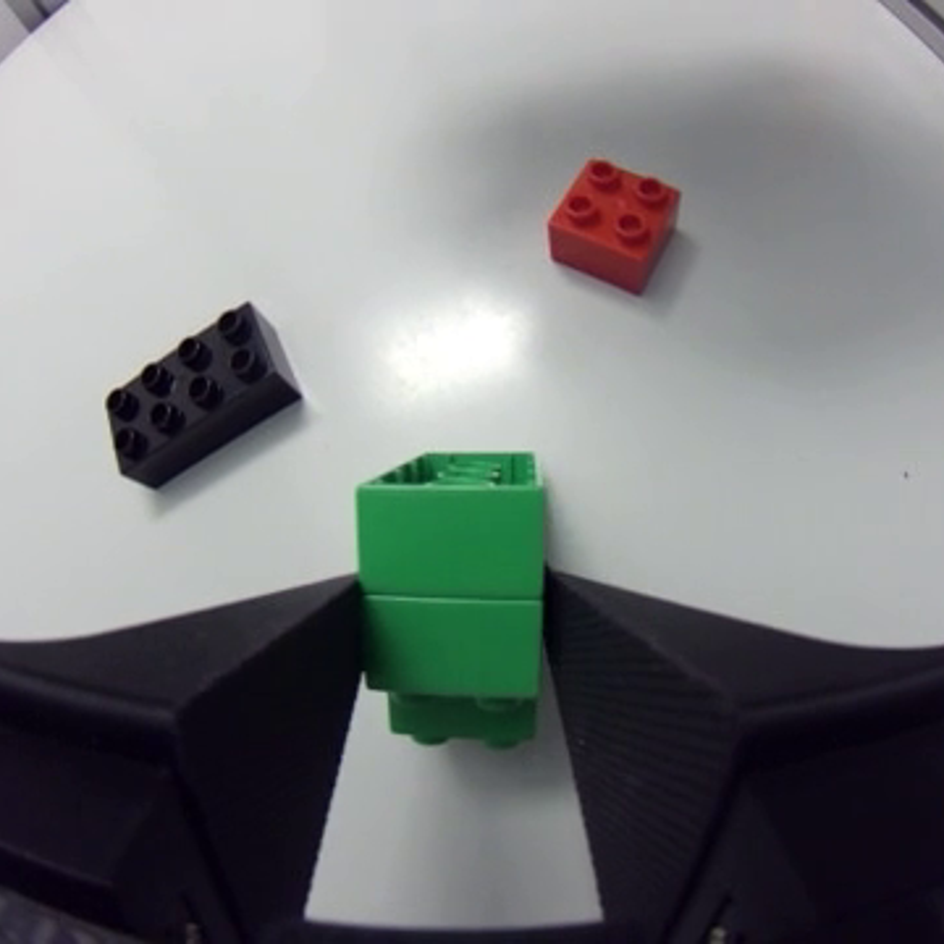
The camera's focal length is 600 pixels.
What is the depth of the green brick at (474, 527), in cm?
9.9
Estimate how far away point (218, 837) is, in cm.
4.1
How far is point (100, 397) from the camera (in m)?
0.206
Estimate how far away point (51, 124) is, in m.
0.313
